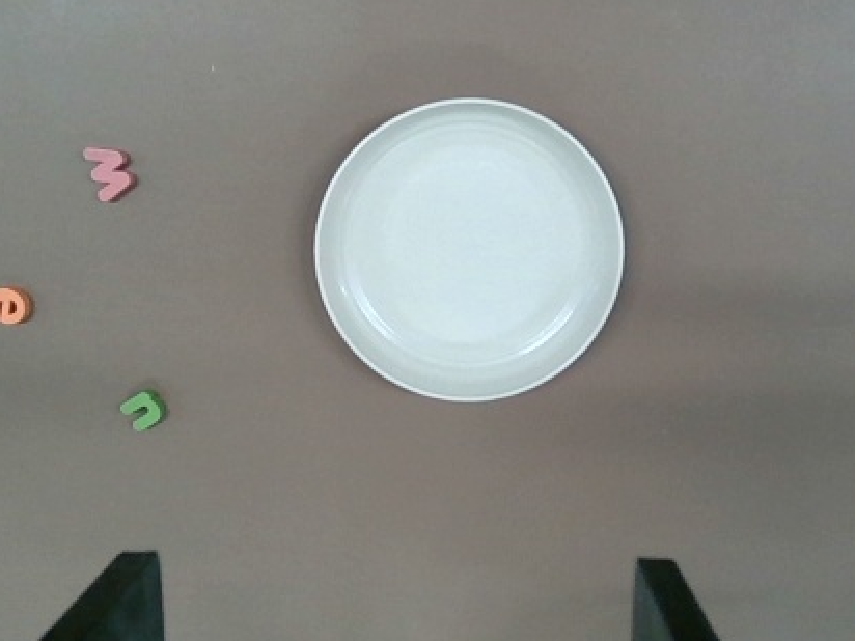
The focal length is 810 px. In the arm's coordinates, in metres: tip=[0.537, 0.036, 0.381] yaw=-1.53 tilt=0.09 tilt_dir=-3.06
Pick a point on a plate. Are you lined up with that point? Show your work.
Plate: pixel (467, 237)
Spot straight below the gripper: (433, 258)
Error right in the image ≈ 0.024 m
Error up in the image ≈ 0.014 m
Image right, in the arm's axes = (cos(yaw), sin(yaw)) = (cos(-1.53), sin(-1.53)) = (0.041, -0.999)
Image up, in the arm's axes = (-sin(yaw), cos(yaw)) = (0.999, 0.041)
Move = error right · image right + error up · image up = 0.024 · (0.041, -0.999) + 0.014 · (0.999, 0.041) = (0.015, -0.023) m
New position = tip + move = (0.537, 0.036) + (0.015, -0.023) = (0.552, 0.013) m
Length of the move = √(0.015² + (-0.023)²) = 0.027 m
Lined up (within 0.02 m)? 0.027 ≥ 0.02, so no
